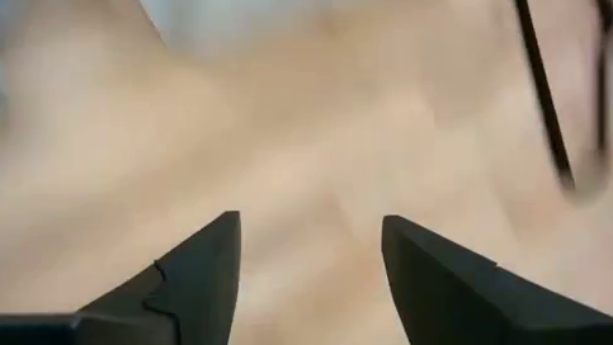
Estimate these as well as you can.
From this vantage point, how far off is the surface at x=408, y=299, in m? 0.093m
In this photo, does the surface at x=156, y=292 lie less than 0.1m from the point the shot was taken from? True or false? true
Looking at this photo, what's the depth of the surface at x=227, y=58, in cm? 31.4cm
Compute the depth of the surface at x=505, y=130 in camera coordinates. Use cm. 41.1cm
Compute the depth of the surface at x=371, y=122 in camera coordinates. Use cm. 35.6cm
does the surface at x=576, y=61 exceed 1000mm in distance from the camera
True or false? false
